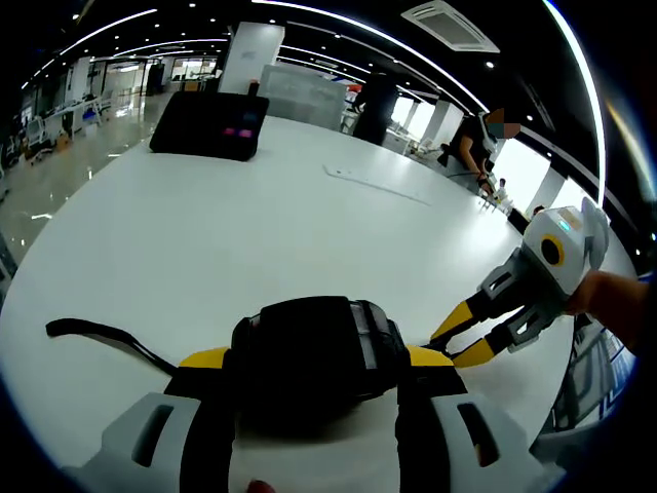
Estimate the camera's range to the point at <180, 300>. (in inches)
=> Around 6.0 inches
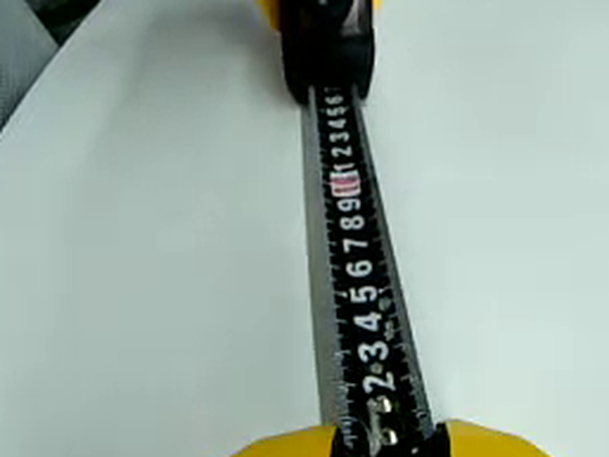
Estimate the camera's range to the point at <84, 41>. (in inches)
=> Around 13.6 inches
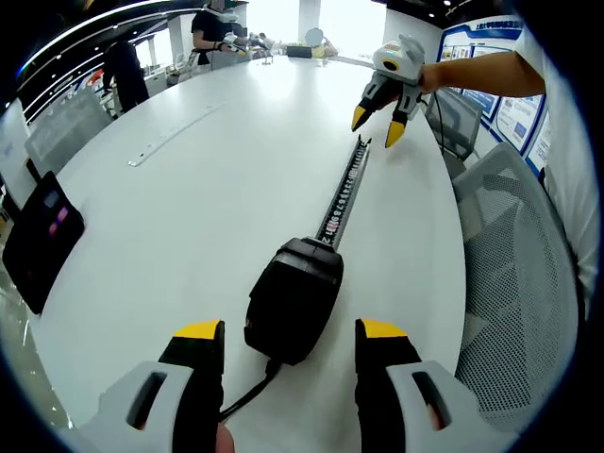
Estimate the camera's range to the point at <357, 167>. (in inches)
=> Around 11.0 inches
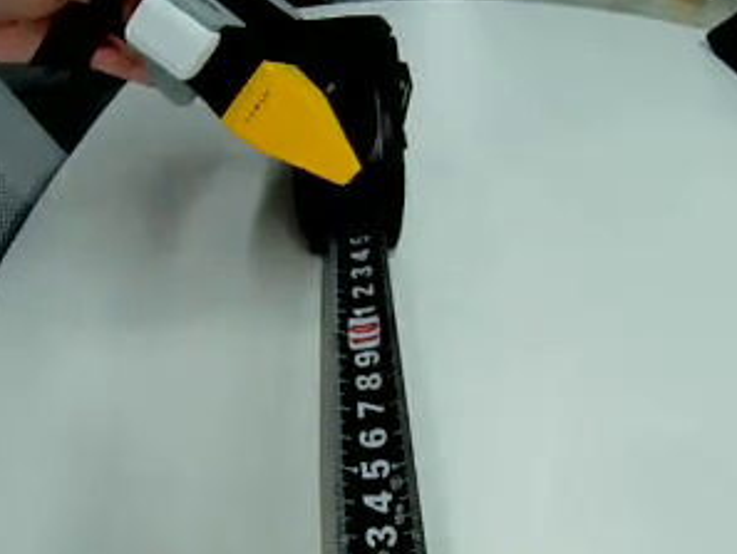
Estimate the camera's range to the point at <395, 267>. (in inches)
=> Around 8.6 inches
